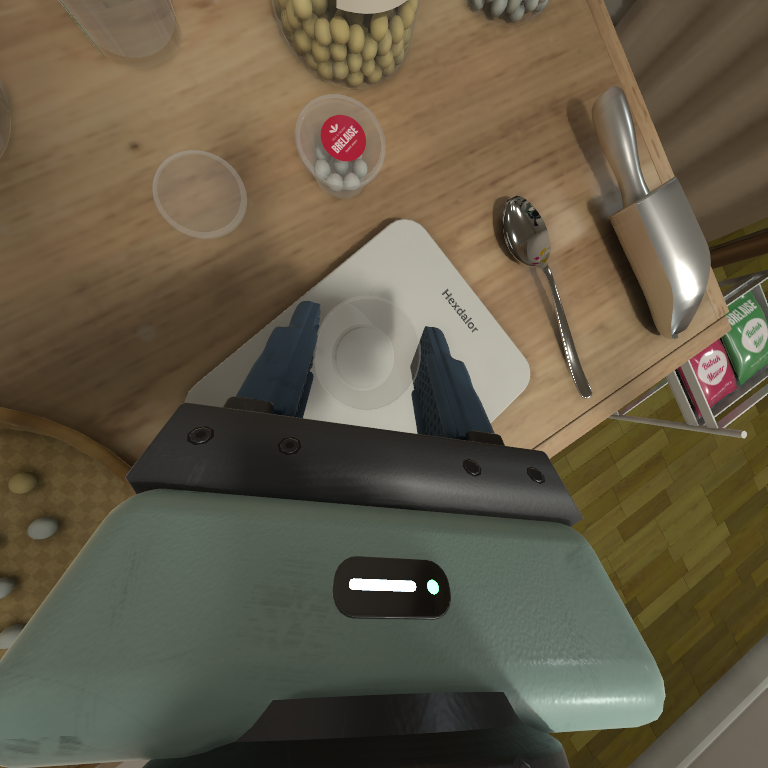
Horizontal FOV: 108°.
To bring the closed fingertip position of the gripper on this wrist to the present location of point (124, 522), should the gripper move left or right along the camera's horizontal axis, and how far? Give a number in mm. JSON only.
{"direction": "left", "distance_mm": 32}

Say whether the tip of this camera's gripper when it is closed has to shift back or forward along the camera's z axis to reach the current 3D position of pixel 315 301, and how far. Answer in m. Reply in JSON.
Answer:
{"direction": "forward", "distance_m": 0.046}

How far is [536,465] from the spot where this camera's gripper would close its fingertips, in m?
0.10

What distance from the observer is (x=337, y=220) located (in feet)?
0.71

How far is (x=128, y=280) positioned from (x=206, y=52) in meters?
0.17

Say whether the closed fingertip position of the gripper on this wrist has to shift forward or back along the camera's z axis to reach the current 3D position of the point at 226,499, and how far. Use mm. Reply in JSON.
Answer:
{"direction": "back", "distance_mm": 102}

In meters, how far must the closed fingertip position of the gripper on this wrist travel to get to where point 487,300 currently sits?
0.14

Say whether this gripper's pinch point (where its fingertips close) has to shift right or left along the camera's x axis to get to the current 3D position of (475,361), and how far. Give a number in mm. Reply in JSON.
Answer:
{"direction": "right", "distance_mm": 81}

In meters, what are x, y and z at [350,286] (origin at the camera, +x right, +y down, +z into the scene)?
(-0.024, -0.071, 0.202)

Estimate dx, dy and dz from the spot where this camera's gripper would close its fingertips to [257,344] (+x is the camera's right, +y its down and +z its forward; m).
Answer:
(-0.080, -0.002, 0.040)

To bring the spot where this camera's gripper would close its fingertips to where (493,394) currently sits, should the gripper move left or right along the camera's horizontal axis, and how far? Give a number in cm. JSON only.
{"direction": "right", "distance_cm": 9.7}

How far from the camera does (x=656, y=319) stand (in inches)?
9.88

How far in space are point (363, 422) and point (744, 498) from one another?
2211 millimetres

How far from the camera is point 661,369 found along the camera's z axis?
0.909 feet

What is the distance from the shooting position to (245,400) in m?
0.08

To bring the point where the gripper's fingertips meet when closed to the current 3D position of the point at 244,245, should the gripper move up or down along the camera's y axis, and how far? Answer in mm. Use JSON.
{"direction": "up", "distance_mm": 78}

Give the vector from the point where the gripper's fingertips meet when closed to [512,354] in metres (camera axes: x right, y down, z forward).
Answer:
(0.113, 0.001, 0.075)

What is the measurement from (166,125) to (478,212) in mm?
240

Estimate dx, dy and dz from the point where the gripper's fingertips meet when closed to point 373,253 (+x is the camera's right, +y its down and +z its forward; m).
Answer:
(0.000, -0.071, 0.053)

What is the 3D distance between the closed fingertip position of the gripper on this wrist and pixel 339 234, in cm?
11.6
